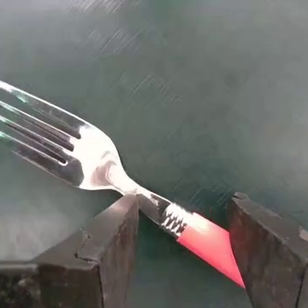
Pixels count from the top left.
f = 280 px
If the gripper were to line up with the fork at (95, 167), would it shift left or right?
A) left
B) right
A) left

